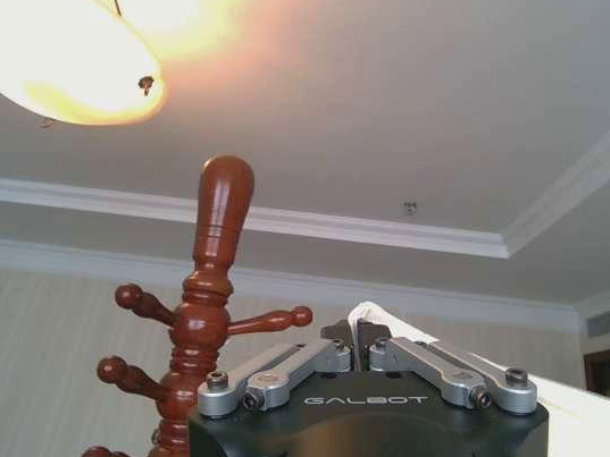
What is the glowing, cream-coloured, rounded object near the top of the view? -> It is a lit ceiling lamp.
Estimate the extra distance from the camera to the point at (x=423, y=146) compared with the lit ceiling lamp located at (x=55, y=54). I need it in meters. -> Around 0.9 m.
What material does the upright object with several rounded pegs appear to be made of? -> It appears to be made of polished or varnished wood.
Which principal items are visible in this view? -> Coat stand, ceiling lamp, gripper, white object, ceiling moulding
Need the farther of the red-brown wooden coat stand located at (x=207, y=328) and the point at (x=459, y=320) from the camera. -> The point at (x=459, y=320).
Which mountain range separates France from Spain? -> The Pyrenees separate France from Spain.
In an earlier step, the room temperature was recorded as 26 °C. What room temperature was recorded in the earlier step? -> 26 °C
